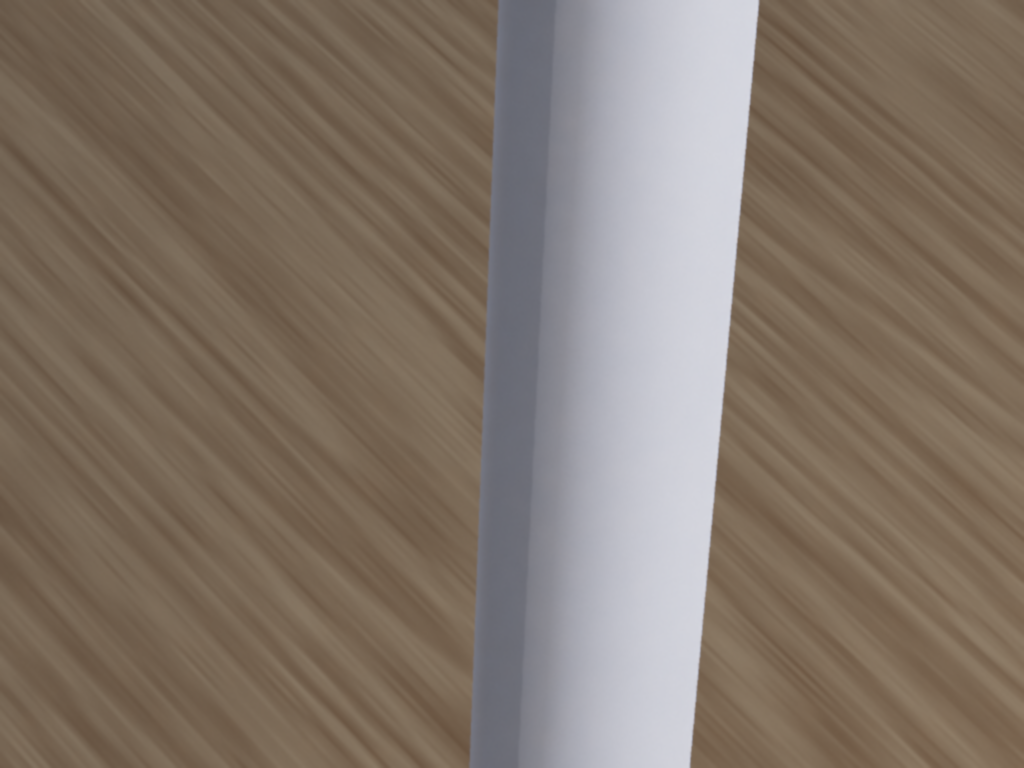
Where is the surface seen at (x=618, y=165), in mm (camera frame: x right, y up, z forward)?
(19, 38, 755)

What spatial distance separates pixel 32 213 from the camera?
148.1 centimetres

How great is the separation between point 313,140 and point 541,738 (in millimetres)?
666

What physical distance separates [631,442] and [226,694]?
56.3 centimetres

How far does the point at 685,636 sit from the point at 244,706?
50.9 centimetres

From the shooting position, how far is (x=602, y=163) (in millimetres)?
755

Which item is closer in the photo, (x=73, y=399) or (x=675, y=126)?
(x=675, y=126)

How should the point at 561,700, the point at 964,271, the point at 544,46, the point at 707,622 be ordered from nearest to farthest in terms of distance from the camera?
the point at 544,46 → the point at 561,700 → the point at 707,622 → the point at 964,271

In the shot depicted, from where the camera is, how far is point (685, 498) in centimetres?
82.1

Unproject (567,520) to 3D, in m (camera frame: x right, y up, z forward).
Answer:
(0.010, -0.026, 0.817)

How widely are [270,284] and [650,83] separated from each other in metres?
0.726

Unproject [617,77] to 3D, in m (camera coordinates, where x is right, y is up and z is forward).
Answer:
(0.018, 0.053, 0.742)

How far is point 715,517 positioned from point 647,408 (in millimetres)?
602

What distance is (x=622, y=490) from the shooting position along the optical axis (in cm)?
81.1

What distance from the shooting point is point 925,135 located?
1.510m

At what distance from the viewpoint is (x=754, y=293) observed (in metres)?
1.460

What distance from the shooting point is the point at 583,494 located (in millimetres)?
811

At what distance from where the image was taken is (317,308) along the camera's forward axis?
4.770ft

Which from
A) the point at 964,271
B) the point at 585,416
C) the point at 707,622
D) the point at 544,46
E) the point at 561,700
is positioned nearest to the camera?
the point at 544,46

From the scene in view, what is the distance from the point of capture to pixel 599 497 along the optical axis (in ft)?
2.663

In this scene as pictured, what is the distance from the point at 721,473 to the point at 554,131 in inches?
26.02

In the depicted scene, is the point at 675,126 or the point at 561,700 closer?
the point at 675,126
